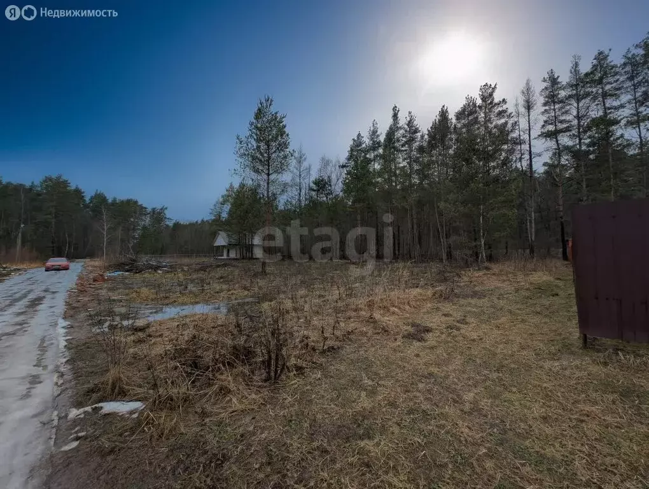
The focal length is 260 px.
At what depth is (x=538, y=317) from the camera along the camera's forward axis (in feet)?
17.8

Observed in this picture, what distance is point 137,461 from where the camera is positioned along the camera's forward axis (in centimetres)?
189

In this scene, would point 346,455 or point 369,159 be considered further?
point 369,159

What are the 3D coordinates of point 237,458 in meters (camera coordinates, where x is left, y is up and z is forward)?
(0.63, -1.55, 1.88)

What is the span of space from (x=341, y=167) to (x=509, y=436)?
95.3ft

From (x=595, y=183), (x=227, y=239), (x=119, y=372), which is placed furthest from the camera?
(x=227, y=239)

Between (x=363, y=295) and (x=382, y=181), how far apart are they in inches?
700

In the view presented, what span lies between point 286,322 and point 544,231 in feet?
117

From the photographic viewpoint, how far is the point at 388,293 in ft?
23.8

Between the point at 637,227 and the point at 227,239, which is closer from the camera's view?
the point at 637,227

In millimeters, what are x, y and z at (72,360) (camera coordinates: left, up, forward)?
(3686, -1687, 3791)

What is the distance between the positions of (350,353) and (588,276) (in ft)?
11.7

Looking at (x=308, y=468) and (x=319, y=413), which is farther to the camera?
(x=319, y=413)

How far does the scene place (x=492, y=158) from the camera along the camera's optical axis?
1537 centimetres

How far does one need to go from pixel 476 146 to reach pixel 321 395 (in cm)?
1710

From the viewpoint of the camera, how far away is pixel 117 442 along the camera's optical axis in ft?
6.84

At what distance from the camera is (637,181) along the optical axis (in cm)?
1728

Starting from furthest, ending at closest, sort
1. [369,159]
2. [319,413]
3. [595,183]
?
[369,159] → [595,183] → [319,413]

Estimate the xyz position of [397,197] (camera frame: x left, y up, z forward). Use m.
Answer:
(-6.55, 4.17, 23.12)

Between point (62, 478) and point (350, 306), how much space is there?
530 centimetres

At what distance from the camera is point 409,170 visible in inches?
896

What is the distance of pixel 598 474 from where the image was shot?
5.50ft

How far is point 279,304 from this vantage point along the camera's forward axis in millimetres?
5160
